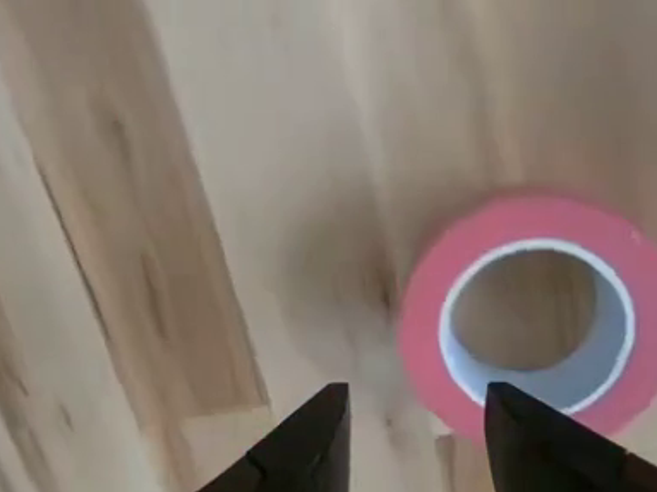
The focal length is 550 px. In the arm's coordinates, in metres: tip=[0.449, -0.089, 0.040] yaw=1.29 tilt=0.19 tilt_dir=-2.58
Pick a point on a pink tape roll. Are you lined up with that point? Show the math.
Pink tape roll: at (537, 321)
Where the gripper would land: (429, 367)
Offset right in the picture ≈ 0.027 m
Offset up in the picture ≈ 0.006 m
Picture right, in the arm's axes = (cos(yaw), sin(yaw)) = (cos(1.29), sin(1.29)) = (0.277, 0.961)
Picture up, in the arm's axes = (-sin(yaw), cos(yaw)) = (-0.961, 0.277)
Move = offset right × picture right + offset up × picture up = 0.027 × (0.277, 0.961) + 0.006 × (-0.961, 0.277) = (0.002, 0.028) m
Goal = tip + move = (0.449, -0.089) + (0.002, 0.028) = (0.451, -0.061) m
Length of the move = √(0.002² + 0.028²) = 0.028 m
Lined up (within 0.02 m)? 0.028 ≥ 0.02, so no
